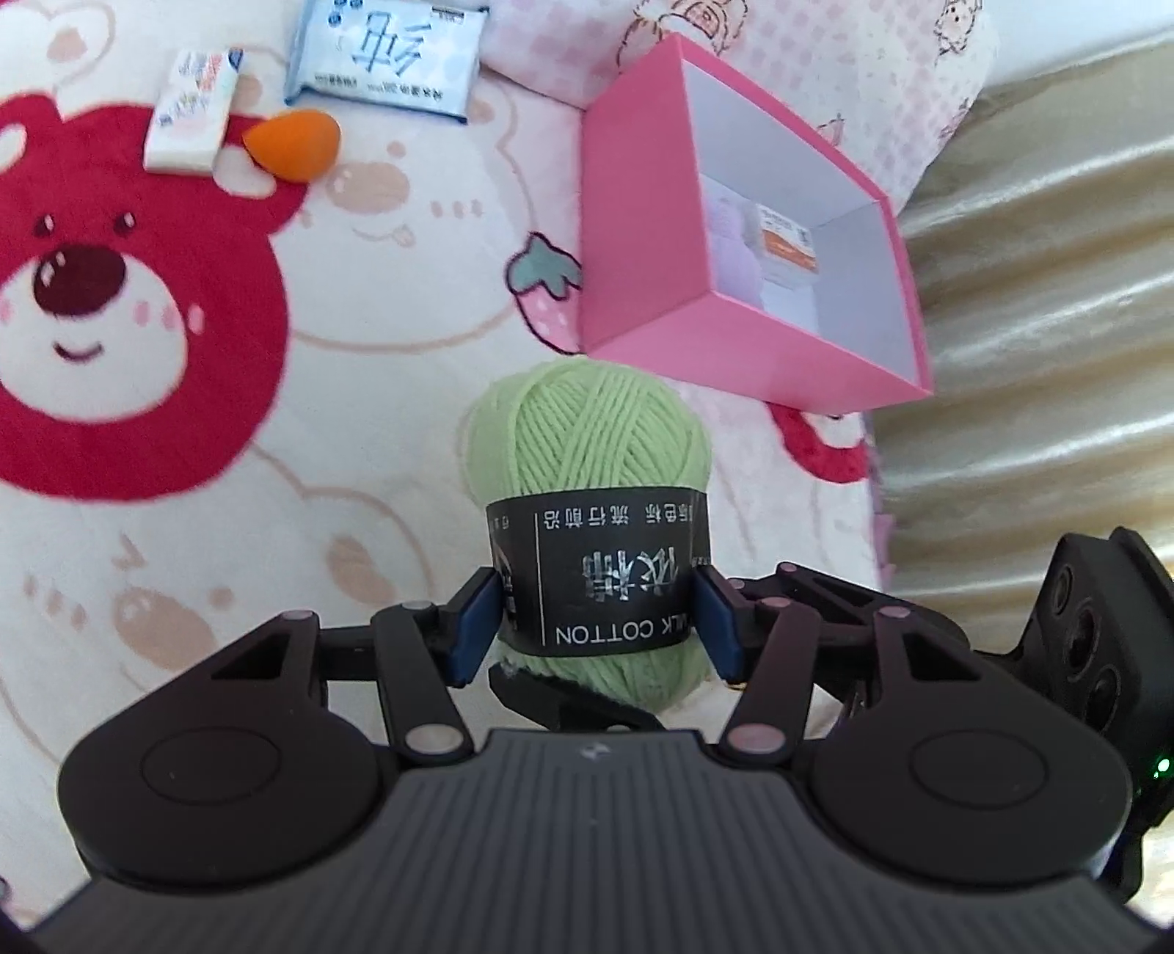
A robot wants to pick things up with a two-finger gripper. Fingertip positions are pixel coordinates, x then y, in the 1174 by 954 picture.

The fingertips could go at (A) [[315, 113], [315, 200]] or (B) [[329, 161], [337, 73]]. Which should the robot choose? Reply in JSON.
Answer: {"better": "A", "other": "finger_hits_object"}

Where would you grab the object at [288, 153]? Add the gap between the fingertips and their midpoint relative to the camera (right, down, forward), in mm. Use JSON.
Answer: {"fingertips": [[276, 208], [294, 105]], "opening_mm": 74, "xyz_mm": [-159, -156, 220]}

